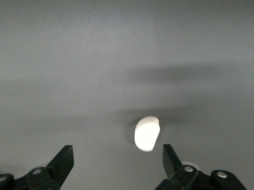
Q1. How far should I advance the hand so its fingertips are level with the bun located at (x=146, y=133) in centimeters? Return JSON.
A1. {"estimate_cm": 12.4}

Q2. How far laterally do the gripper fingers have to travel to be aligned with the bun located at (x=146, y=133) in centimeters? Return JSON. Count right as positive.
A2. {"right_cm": 4.5}

